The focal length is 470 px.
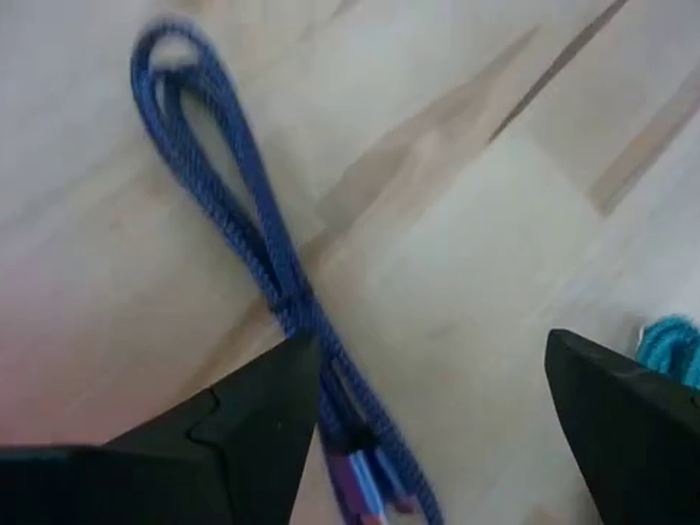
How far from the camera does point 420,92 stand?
0.432 ft

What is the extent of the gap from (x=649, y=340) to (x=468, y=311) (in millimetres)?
55

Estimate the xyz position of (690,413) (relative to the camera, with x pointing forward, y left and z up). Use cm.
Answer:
(6.2, -4.8, -2.1)

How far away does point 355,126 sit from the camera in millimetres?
128

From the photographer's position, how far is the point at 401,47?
0.429 feet

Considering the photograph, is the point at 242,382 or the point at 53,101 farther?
the point at 53,101

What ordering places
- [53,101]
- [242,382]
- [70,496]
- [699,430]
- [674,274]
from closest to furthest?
[70,496] → [699,430] → [242,382] → [53,101] → [674,274]

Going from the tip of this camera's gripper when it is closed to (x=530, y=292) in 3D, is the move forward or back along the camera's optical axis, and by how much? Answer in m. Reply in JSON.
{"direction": "forward", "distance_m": 0.028}

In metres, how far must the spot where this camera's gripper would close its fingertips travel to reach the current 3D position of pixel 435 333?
0.023

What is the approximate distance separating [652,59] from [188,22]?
0.142 metres

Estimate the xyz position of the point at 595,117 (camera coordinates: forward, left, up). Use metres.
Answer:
(0.142, -0.077, 0.046)

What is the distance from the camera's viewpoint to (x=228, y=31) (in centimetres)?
12.3

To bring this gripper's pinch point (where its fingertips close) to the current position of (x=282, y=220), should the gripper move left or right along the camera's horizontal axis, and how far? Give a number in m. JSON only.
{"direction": "left", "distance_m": 0.037}

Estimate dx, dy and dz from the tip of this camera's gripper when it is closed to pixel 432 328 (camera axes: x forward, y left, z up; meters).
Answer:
(0.023, -0.003, 0.002)

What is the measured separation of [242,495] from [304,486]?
0.065 m

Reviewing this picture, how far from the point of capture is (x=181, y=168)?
0.372 feet

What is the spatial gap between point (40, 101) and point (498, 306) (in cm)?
12.6

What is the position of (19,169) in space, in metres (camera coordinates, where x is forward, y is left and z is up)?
(0.115, 0.075, 0.021)

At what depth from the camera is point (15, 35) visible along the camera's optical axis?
115 mm

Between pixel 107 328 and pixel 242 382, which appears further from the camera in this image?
pixel 107 328

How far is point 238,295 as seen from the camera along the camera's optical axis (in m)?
0.122

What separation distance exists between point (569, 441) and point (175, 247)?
100 millimetres

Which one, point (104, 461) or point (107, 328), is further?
point (107, 328)

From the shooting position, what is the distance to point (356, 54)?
0.422 ft

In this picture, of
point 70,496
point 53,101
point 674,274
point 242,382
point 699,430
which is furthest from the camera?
point 674,274

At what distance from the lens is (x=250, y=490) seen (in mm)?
67
